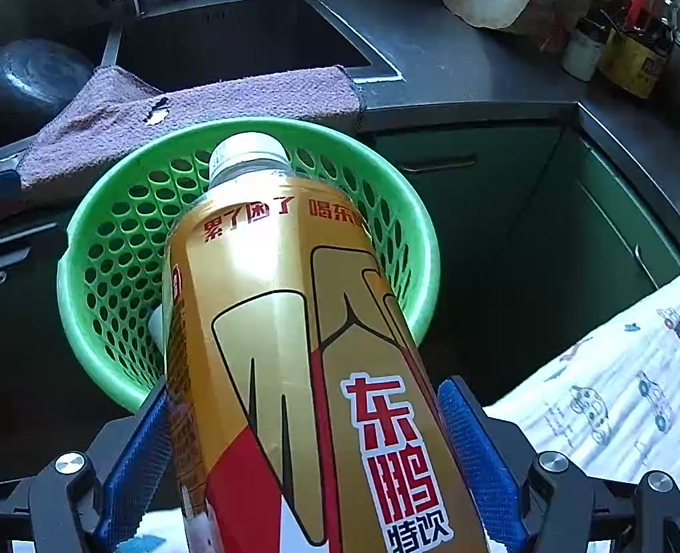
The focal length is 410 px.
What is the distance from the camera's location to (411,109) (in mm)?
435

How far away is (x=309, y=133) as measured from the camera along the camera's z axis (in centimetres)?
34.0

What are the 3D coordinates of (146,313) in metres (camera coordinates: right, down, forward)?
(-0.184, 0.036, 0.361)

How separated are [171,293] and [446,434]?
7.6cm

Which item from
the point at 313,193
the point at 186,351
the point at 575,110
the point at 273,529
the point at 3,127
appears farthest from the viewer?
the point at 575,110

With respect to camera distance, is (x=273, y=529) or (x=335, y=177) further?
(x=335, y=177)

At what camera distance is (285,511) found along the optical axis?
0.064m

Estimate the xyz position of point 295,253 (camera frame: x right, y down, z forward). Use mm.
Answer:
(-10, -5, 95)

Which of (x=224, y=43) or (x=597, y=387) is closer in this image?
(x=597, y=387)

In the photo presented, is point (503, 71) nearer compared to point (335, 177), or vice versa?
point (335, 177)

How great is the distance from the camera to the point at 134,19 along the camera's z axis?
556 millimetres

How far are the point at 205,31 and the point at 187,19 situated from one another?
0.043 meters

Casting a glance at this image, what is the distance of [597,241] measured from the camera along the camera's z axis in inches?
22.00

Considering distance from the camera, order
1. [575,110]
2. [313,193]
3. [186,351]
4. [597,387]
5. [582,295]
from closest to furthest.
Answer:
[186,351]
[313,193]
[597,387]
[575,110]
[582,295]

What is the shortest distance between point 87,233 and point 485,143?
0.495 meters

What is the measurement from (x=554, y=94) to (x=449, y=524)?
2.045 ft

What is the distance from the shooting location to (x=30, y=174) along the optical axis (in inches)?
12.60

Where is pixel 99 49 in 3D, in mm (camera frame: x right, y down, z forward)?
(-415, -402, 549)

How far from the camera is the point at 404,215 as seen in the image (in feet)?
0.997

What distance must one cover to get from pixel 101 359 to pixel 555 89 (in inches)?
25.99

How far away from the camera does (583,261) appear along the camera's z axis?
597 millimetres

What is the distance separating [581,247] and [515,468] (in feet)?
2.094

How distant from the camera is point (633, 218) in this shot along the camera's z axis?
1.571 ft
